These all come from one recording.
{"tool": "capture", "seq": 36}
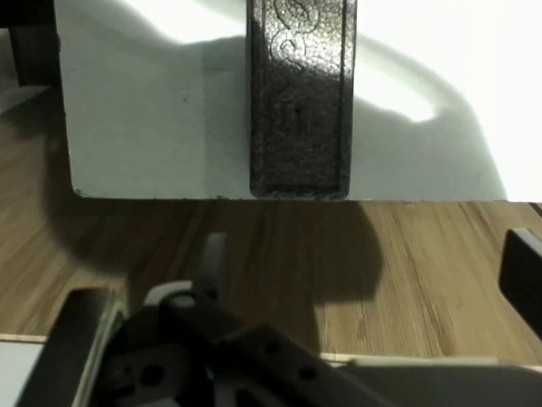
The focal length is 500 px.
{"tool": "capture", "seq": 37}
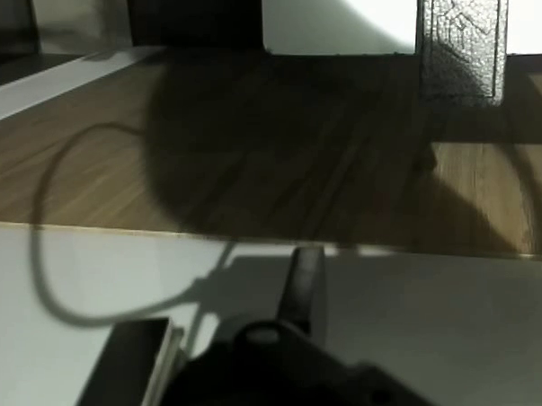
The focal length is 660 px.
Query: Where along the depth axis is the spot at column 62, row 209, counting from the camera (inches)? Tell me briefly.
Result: The camera is 25.5 inches from the spot at column 62, row 209.
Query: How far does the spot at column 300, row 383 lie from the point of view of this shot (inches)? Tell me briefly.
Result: It's about 3.7 inches away.
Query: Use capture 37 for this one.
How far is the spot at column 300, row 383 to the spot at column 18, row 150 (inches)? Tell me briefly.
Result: approx 31.1 inches
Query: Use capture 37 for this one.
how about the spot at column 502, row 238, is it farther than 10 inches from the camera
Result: yes
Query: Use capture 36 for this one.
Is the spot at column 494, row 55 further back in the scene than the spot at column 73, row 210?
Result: no
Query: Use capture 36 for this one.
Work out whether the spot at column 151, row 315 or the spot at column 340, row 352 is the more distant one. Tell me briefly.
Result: I'd go with the spot at column 340, row 352.
